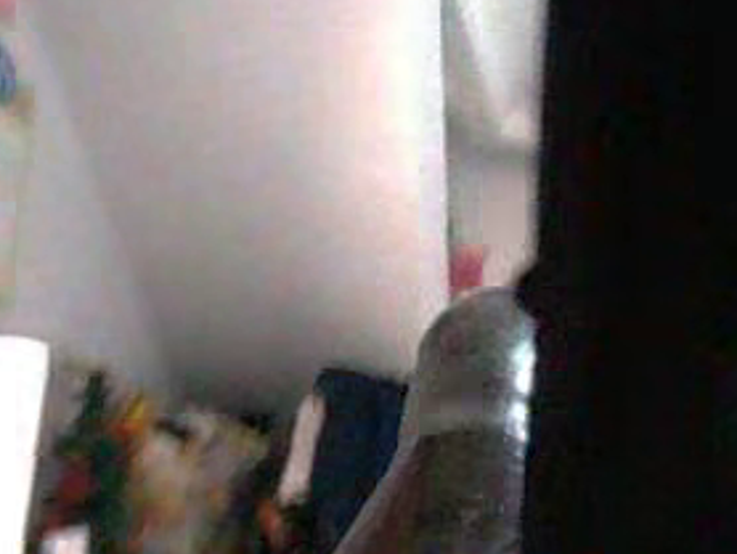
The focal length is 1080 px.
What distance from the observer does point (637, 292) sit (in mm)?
53

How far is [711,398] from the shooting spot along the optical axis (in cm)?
5.3

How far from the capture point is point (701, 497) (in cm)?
5.5

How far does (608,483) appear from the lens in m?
0.057

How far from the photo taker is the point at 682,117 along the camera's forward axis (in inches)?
2.00

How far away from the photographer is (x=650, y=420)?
54 millimetres

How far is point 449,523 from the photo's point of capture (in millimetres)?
73

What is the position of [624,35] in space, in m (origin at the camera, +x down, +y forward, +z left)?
(-0.012, 0.052, -0.012)

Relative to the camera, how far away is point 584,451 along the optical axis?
5.7 cm

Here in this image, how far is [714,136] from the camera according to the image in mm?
50
